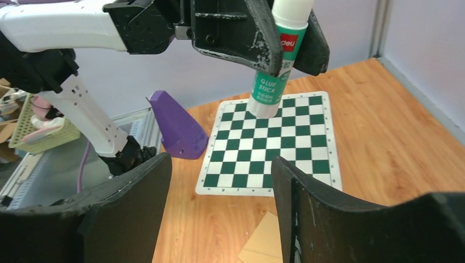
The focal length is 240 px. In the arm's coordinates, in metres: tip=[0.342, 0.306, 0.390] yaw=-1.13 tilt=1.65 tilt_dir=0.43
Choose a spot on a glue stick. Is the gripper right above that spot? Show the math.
Glue stick: pixel (291, 12)
Spot straight below the gripper: below the image
Offset right in the image ≈ 0.051 m
Offset up in the image ≈ 0.020 m
Image right, in the arm's axes = (cos(yaw), sin(yaw)) = (cos(-1.13), sin(-1.13)) = (0.427, -0.904)
Image up, in the arm's axes = (-sin(yaw), cos(yaw)) = (0.904, 0.427)
Move = offset right × image right + offset up × image up = 0.051 × (0.427, -0.904) + 0.020 × (0.904, 0.427) = (0.040, -0.038) m
New position = tip + move = (0.342, 0.306) + (0.040, -0.038) = (0.382, 0.268) m
Distance to move = √(0.040² + (-0.038)²) = 0.055 m
Lined up (within 0.02 m)? 0.055 ≥ 0.02, so no
